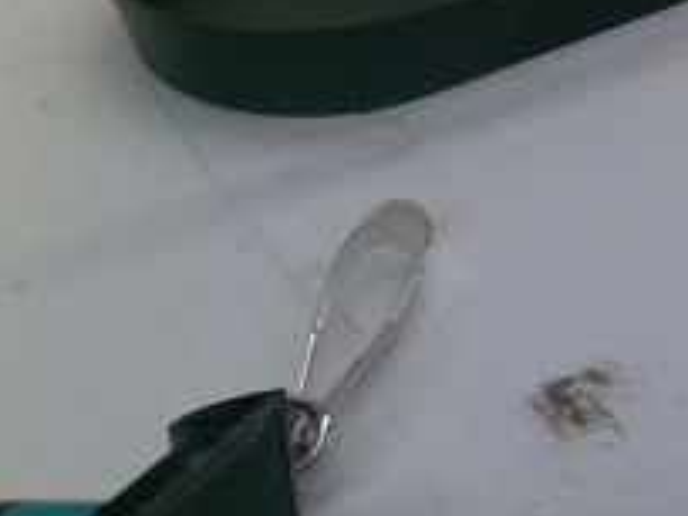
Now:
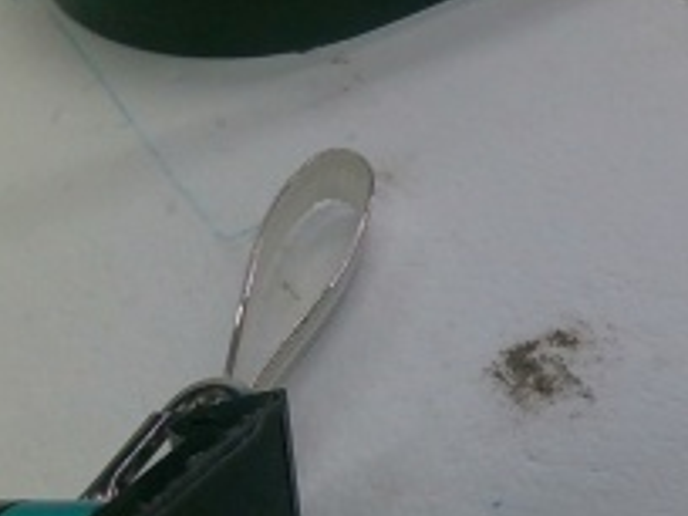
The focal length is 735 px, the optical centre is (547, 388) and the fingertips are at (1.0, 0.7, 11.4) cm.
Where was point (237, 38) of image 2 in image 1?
[303, 99]
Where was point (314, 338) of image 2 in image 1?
[372, 367]
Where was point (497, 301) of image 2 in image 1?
[537, 341]
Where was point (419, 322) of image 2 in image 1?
[467, 356]
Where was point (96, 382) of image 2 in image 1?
[174, 399]
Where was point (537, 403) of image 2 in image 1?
[573, 432]
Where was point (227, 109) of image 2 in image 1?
[295, 161]
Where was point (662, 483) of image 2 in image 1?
[685, 509]
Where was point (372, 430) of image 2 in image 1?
[423, 450]
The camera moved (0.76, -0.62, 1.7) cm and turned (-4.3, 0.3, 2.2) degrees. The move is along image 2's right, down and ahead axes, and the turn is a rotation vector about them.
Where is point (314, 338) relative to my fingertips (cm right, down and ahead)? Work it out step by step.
In image 1: (372, 367)
Lens distortion: small
With the camera's turn undone = (372, 367) rotated by (4.3, -0.3, -2.2) degrees = (365, 318)
Parallax in x = 365 - 314 = 51 px
Pixels from centre = 365 - 547 = -182 px
Depth = (focal length × move right - pixels from centre × move ahead) / parallax = (735 × 0.76 - (-182) × 1.7) / 51 = (558.6 - (-309.4)) / 51 = 868 / 51 = 17.0 cm
Right of the camera = (x - centre x) × depth / focal length = (314 - 547) × 17.0 / 735 = -5.4 cm
Down from the camera = (y - centre y) × depth / focal length = (338 - 388) × 17.0 / 735 = -1.2 cm
Offset = (right, down, depth) - fingertips = (-5.4, -1.2, 17.0) - (1.0, 0.7, 11.4) = (-6.4, -1.9, 5.6) cm
Is that point where the fingertips would close? no
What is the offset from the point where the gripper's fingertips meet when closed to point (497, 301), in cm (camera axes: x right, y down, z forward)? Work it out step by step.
In image 1: (537, 341)
Lens distortion: small
With the camera's turn undone = (537, 341) rotated by (4.3, -0.3, -2.2) degrees = (530, 286)
Parallax in x = 530 - 497 = 33 px
Pixels from centre = 530 - 547 = -17 px
Depth = (focal length × move right - pixels from centre × move ahead) / parallax = (735 × 0.76 - (-17) × 1.7) / 33 = (558.6 - (-28.9)) / 33 = 587.5 / 33 = 17.8 cm
Right of the camera = (x - centre x) × depth / focal length = (497 - 547) × 17.8 / 735 = -1.2 cm
Down from the camera = (y - centre y) × depth / focal length = (301 - 388) × 17.8 / 735 = -2.1 cm
Offset = (right, down, depth) - fingertips = (-1.2, -2.1, 17.8) - (1.0, 0.7, 11.4) = (-2.2, -2.8, 6.4) cm
Is that point where the fingertips would close? no
